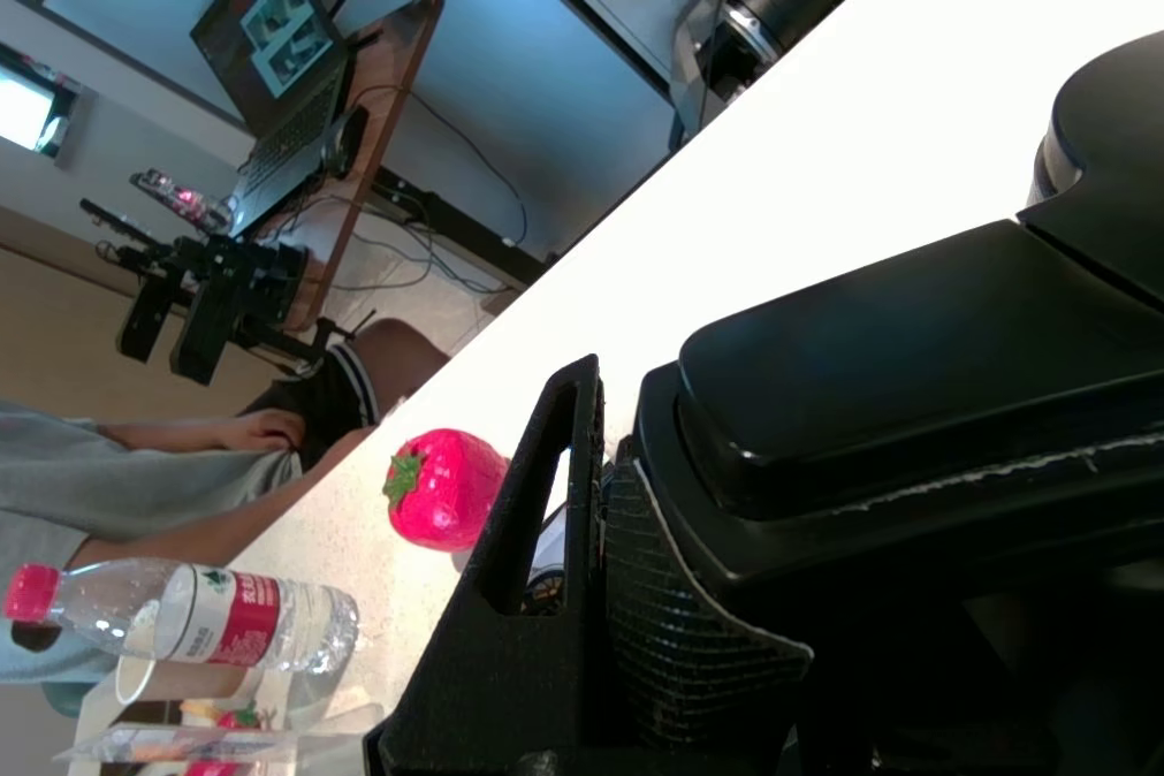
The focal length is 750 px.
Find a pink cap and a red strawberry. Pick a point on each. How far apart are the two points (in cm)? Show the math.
Pink cap: at (33, 583), depth: about 44.1 cm
Red strawberry: at (443, 481), depth: about 44.3 cm
Offset across the image: about 25.3 cm
Depth offset = 44.3 - 44.1 = 0.2 cm
Straight-line distance = sqrt(offset across the image^2 + depth offset^2) = sqrt(25.3^2 + 0.2^2) = 25.3 cm
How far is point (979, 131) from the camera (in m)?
0.34
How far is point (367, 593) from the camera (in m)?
0.56
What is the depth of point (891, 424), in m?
0.06
